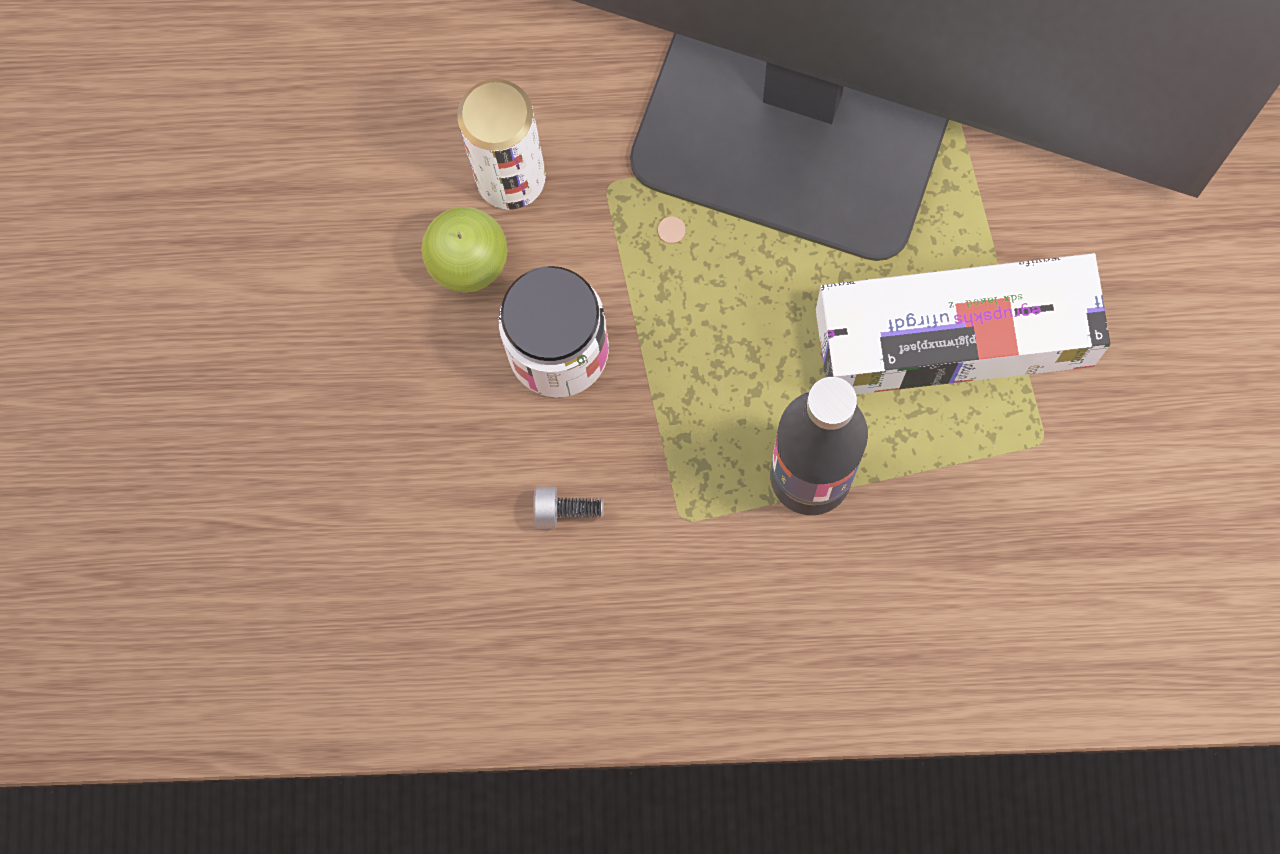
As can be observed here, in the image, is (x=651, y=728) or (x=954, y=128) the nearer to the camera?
(x=651, y=728)

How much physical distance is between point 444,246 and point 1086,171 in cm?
48.7

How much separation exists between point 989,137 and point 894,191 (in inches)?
3.47

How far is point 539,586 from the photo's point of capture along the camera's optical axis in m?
1.487

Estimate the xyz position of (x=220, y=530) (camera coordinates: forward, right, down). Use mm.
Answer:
(1502, -307, 76)

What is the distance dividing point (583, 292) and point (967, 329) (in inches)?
10.79

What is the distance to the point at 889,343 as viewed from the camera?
1.455 m

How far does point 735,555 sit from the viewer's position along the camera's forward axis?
4.884 feet

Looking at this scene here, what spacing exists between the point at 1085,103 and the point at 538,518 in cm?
47.6

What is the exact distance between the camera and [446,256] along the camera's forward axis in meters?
1.488

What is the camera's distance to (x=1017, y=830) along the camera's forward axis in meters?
2.157

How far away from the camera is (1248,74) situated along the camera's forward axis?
122.7cm

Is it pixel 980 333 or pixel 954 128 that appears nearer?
pixel 980 333

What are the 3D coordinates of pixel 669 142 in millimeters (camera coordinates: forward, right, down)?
(1550, 22, -215)

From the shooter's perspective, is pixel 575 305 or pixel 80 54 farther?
pixel 80 54

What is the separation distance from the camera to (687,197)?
1541mm

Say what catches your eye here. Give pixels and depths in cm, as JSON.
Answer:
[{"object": "bottle", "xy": [818, 448], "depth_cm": 133.0}, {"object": "can", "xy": [502, 143], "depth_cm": 142.3}]

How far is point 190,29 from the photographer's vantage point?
62.65 inches
